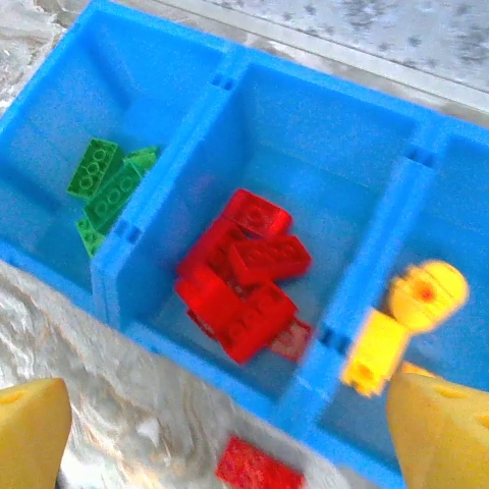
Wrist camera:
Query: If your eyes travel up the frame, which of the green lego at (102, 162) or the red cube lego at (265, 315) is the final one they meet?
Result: the green lego
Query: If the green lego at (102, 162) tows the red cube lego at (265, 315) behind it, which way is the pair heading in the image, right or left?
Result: left
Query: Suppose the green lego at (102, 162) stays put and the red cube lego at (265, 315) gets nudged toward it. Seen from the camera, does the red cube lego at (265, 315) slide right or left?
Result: left
